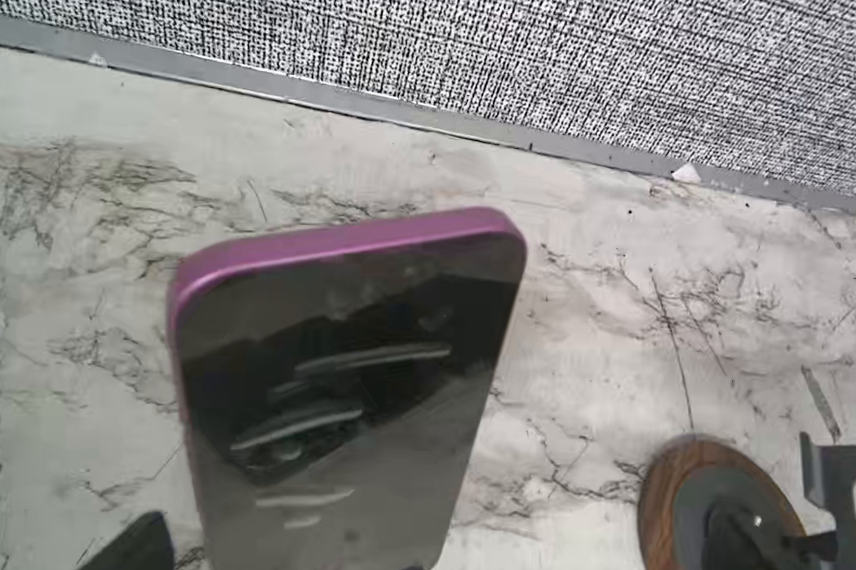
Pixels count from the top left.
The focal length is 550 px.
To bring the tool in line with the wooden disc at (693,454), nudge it right.
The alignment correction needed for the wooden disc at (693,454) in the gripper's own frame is 0.135 m right and 0.136 m down.
